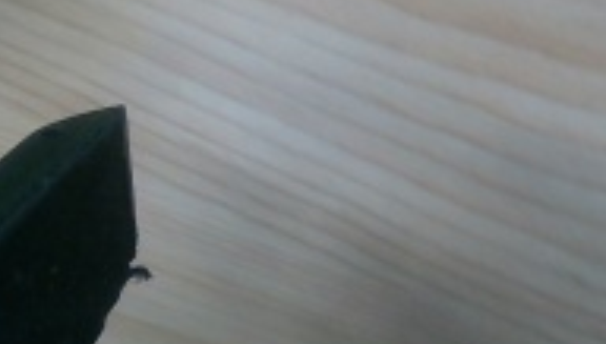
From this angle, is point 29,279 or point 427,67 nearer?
point 29,279

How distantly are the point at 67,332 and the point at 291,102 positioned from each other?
3.82 inches

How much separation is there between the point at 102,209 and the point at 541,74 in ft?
0.38

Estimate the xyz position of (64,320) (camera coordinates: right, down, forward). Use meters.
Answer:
(-0.026, 0.016, 0.077)

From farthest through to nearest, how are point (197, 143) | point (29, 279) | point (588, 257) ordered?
1. point (197, 143)
2. point (588, 257)
3. point (29, 279)

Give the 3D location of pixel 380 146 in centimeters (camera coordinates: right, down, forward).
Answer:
(1.8, -0.6, 15.8)

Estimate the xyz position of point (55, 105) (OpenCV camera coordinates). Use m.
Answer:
(-0.061, -0.017, 0.172)

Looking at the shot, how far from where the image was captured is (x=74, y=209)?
7.8cm

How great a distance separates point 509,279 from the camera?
0.14 metres

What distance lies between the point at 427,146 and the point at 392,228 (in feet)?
0.07

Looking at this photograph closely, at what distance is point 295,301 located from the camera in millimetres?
146

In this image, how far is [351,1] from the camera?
0.578 feet

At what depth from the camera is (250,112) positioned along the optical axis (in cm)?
16.6

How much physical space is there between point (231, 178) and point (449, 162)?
50 mm

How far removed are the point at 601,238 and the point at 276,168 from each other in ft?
0.24

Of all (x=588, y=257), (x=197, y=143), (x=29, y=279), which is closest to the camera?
(x=29, y=279)

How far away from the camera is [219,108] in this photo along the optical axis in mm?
167

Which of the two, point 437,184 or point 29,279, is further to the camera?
point 437,184

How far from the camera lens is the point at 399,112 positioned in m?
0.16

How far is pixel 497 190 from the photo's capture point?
0.497ft

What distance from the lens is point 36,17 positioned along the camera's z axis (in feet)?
0.60

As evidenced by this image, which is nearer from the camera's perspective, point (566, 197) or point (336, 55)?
point (566, 197)
